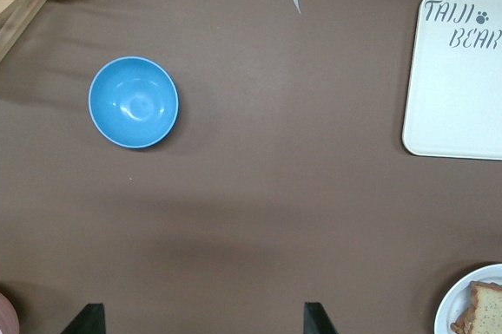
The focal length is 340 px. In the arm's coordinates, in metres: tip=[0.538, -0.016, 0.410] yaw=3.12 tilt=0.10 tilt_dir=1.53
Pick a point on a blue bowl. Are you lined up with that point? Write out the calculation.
Blue bowl: pixel (132, 92)
Where the gripper would land: (221, 173)
Offset right in the picture ≈ -0.138 m
Offset up in the picture ≈ 0.135 m
Picture right, in the arm's axes = (cos(yaw), sin(yaw)) = (cos(3.12), sin(3.12)) = (-1.000, 0.022)
Picture up, in the arm's axes = (-sin(yaw), cos(yaw)) = (-0.022, -1.000)
Move = offset right × picture right + offset up × picture up = -0.138 × (-1.000, 0.022) + 0.135 × (-0.022, -1.000) = (0.135, -0.138) m
New position = tip + move = (0.538, -0.016) + (0.135, -0.138) = (0.673, -0.154) m
Length of the move = √(0.135² + (-0.138)²) = 0.193 m
Lined up (within 0.02 m)? 0.193 ≥ 0.02, so no
